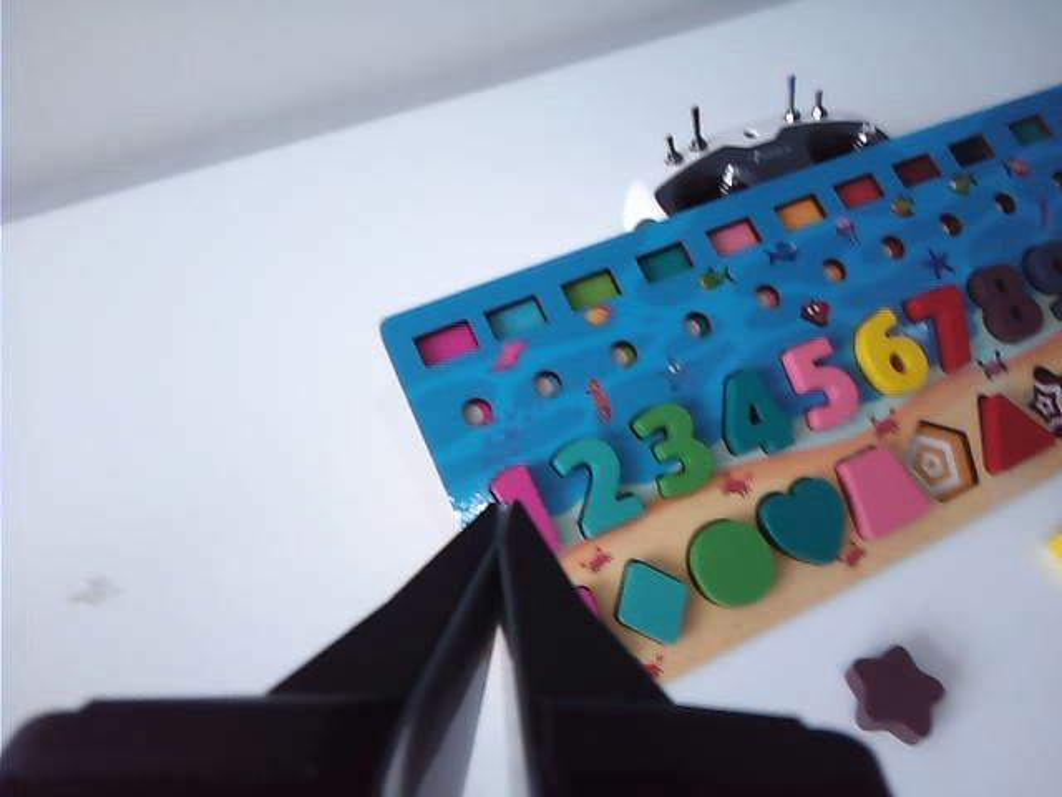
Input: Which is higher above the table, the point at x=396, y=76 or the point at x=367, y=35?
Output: The point at x=367, y=35
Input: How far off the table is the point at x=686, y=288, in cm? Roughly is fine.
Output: 5 centimetres
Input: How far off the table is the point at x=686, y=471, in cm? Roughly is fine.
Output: 3 centimetres
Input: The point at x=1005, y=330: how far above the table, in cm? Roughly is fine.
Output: 2 centimetres
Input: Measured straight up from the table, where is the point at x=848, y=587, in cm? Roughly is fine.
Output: 0 centimetres
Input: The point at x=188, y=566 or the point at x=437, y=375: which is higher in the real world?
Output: The point at x=437, y=375
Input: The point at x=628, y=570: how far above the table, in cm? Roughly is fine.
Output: 2 centimetres
